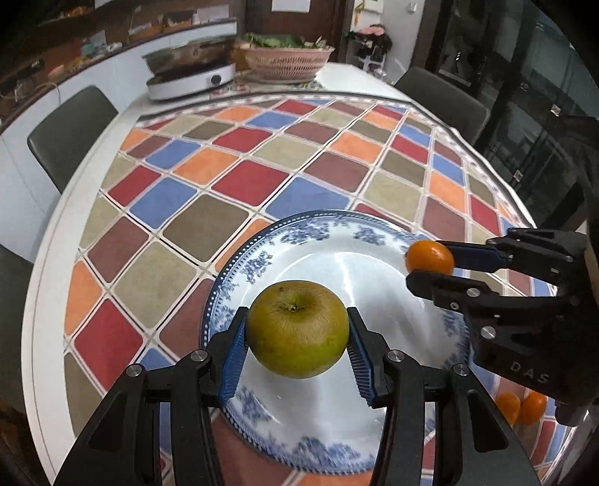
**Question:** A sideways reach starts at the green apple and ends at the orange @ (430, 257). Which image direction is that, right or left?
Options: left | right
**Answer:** right

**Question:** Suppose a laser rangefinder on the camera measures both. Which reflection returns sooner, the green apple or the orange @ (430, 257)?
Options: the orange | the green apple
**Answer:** the green apple

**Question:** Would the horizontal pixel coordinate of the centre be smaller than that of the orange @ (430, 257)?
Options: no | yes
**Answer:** yes

